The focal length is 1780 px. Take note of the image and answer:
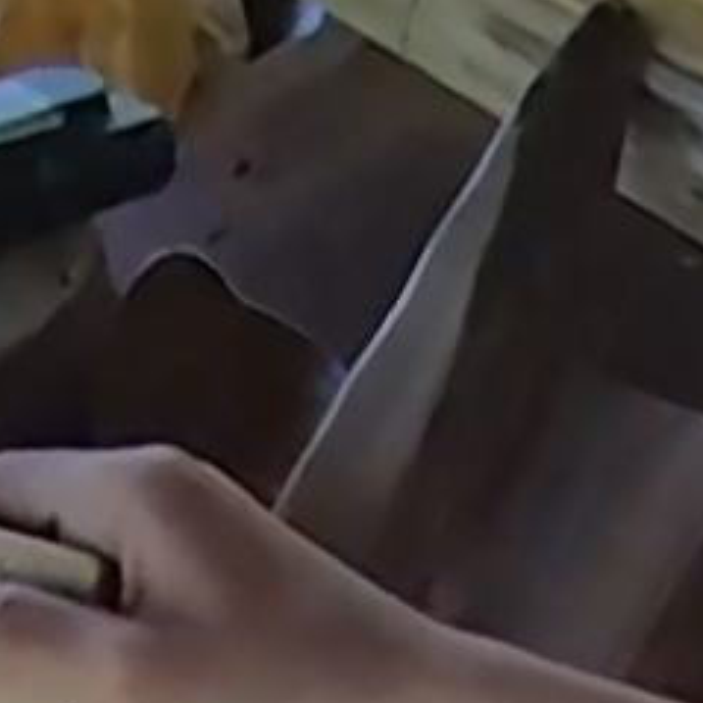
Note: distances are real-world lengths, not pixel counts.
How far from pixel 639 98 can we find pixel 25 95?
19.7 cm

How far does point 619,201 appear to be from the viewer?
22.09 inches

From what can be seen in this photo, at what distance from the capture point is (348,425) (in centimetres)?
44.4

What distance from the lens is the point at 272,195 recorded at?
23.87 inches

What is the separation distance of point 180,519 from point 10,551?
35 millimetres

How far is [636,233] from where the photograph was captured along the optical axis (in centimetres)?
56.1

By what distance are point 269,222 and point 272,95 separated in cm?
8.4

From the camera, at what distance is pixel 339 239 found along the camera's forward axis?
1.881 feet

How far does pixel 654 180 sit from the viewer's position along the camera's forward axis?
56.8cm

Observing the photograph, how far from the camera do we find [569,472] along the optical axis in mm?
471

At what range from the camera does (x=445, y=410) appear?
17.79 inches

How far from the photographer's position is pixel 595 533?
464 millimetres

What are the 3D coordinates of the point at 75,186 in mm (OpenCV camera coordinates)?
(-73, -44, 483)

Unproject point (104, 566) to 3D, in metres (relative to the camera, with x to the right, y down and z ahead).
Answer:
(-0.048, 0.042, 0.357)

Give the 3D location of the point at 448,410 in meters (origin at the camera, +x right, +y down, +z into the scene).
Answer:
(0.025, 0.015, 0.453)

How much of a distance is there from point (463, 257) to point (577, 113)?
9.5 cm

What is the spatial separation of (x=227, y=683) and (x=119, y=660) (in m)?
0.021
